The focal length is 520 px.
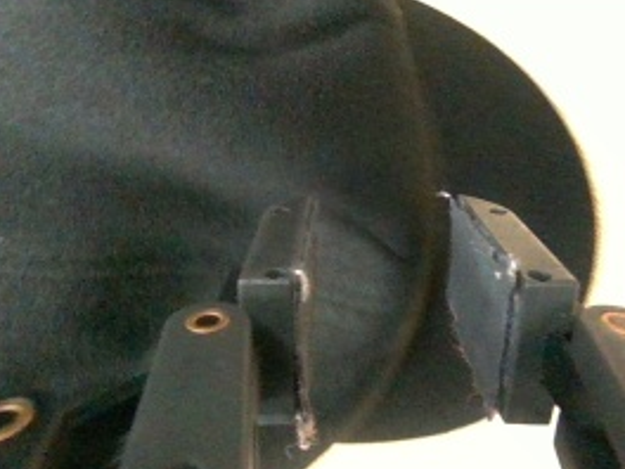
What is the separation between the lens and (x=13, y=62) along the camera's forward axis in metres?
0.191

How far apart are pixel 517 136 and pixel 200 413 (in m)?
0.196

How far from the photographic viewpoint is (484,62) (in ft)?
0.710

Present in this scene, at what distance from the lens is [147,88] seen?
7.39 inches

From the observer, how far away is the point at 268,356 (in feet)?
0.260

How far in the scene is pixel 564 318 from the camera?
0.076 meters

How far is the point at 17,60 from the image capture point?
19.1 centimetres

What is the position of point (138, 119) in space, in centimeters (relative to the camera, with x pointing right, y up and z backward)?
(-6.3, 4.2, -18.8)

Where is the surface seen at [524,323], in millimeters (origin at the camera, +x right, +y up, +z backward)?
(32, -13, -77)

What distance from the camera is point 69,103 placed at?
0.622 ft

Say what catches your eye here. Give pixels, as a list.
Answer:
- cap [93,133]
- brim [522,159]

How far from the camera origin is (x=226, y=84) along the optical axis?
0.189 meters
